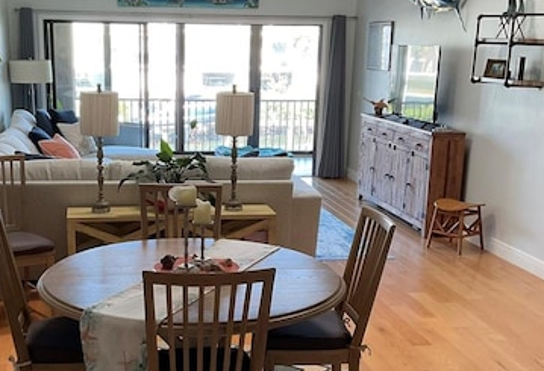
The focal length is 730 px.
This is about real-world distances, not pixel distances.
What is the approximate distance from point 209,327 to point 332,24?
24.2 ft

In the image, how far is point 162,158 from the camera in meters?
4.58

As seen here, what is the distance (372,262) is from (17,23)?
22.6 feet

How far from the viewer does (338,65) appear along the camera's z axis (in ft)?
30.4

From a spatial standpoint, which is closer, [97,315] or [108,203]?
[97,315]

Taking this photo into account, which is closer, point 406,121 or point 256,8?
point 406,121

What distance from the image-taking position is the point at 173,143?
9632 millimetres

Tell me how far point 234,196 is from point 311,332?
2.01 metres

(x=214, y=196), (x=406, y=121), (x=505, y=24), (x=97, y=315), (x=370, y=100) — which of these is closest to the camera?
(x=97, y=315)

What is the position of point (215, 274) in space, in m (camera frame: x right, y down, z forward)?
(-0.17, 0.27, 2.14)

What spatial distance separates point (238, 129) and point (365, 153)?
139 inches

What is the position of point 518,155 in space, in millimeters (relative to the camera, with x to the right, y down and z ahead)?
(1909, -230, 5839)

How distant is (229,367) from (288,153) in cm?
723

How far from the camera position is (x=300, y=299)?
105 inches

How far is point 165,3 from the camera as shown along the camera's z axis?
8.87 m

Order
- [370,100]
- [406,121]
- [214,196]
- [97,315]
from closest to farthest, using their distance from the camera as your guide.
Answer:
[97,315] < [214,196] < [406,121] < [370,100]

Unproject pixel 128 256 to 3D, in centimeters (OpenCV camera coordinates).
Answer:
(-63, 31, 312)

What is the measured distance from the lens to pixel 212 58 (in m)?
9.49

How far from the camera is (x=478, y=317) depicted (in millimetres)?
4629

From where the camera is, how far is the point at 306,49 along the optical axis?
9.77 m

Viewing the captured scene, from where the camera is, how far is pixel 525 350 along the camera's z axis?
163 inches

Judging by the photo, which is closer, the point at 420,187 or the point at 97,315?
the point at 97,315

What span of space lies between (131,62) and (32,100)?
1.37 metres
